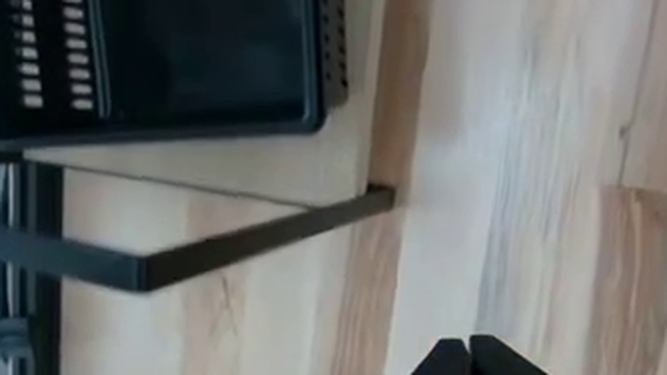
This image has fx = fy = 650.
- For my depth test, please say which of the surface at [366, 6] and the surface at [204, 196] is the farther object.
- The surface at [204, 196].
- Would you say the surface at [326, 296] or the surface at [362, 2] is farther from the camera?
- The surface at [326, 296].
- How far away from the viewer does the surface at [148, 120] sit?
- 33.3cm.
